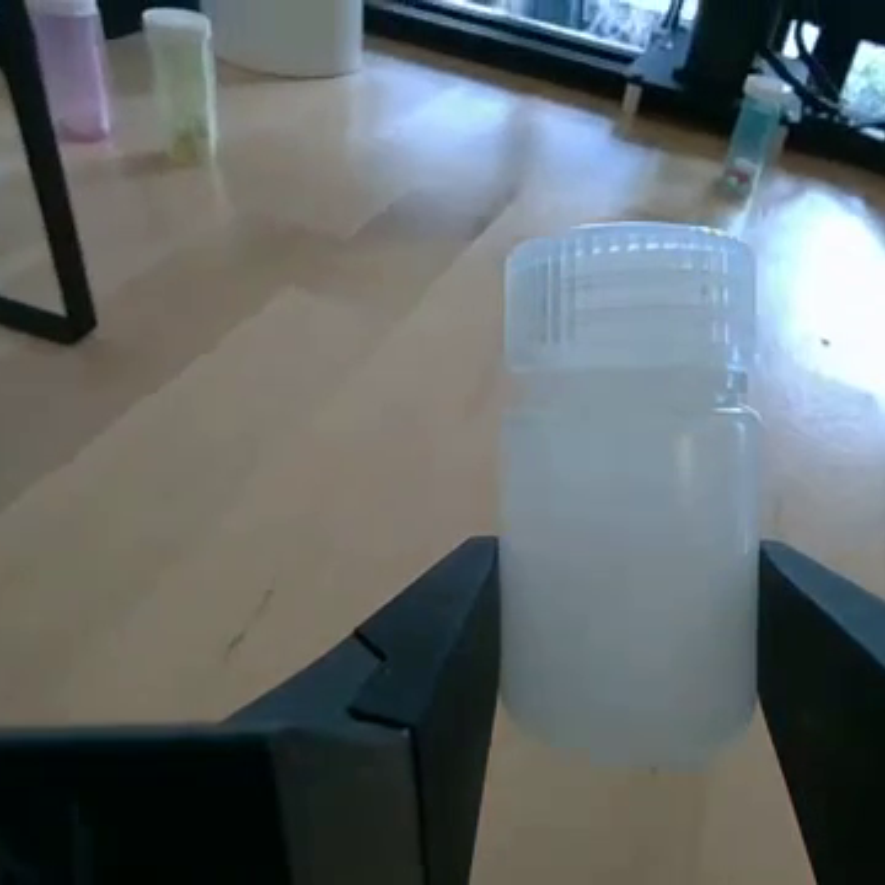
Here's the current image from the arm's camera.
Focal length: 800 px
need width of the bottle located at (x=630, y=426)

about 1.2 inches

Does the white lid located at (x=630, y=293) measure wider than 1.4 inches across? Write 1 for yes and 0 for no.

0

The length of the white lid located at (x=630, y=293) is what?

about 1.1 inches

If you stretched a string from the bottle located at (x=630, y=426) straight to the white lid located at (x=630, y=293), how long would it be?

about 0.6 inches

